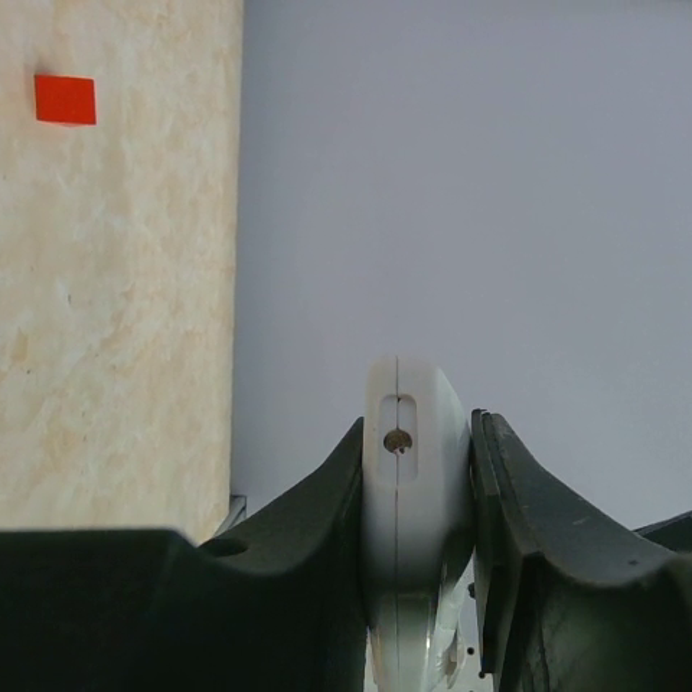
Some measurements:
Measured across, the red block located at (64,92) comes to 4 cm.
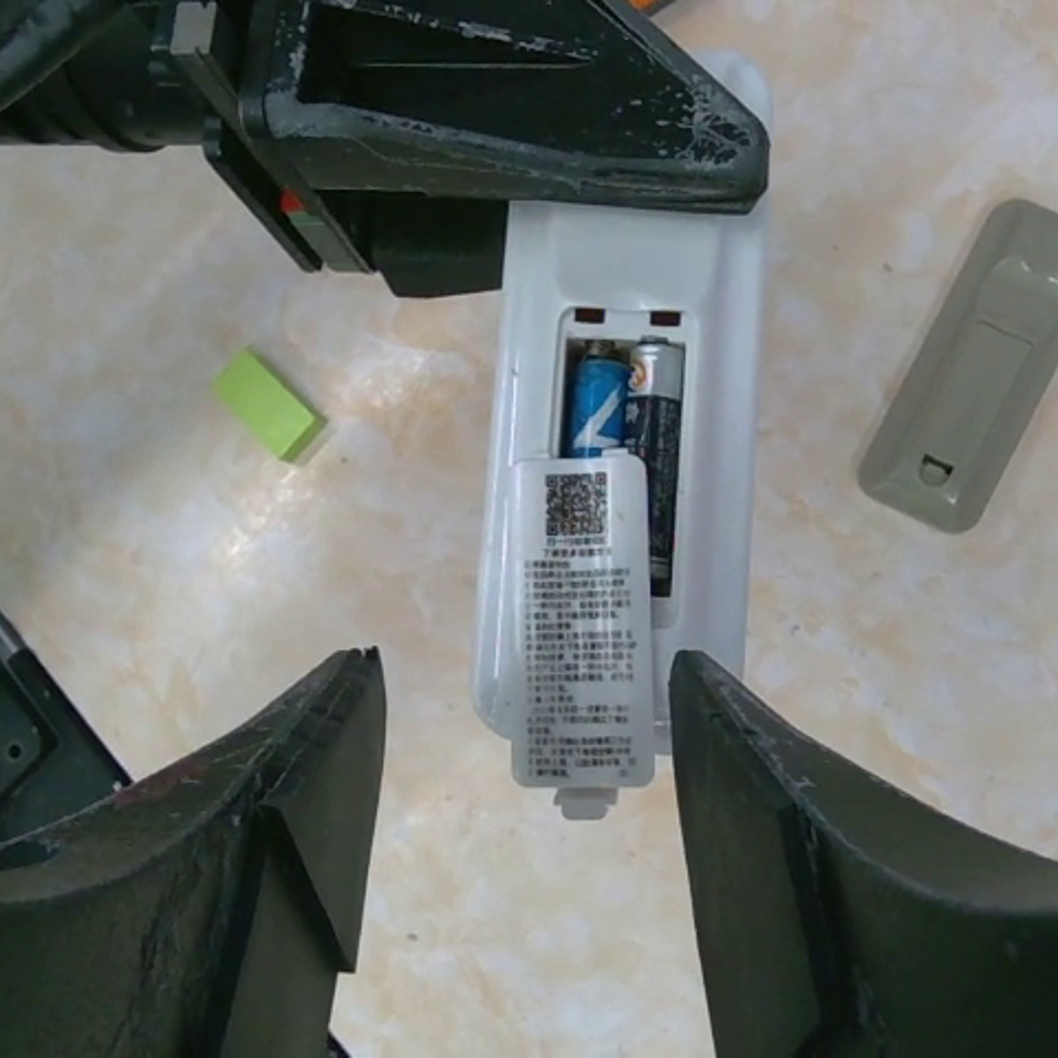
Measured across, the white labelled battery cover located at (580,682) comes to 2 cm.
